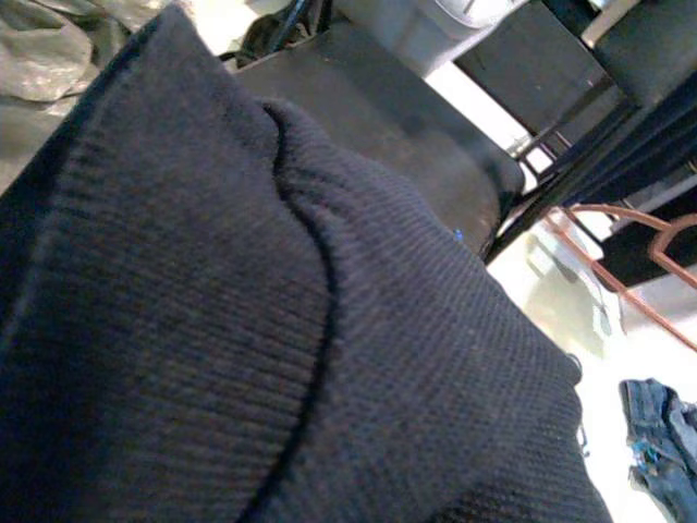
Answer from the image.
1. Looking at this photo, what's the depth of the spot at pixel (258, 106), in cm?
7.7 centimetres
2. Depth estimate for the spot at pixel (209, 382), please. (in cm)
6.2 centimetres
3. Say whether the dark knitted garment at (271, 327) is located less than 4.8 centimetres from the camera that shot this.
no
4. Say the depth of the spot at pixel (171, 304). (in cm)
6.2 centimetres
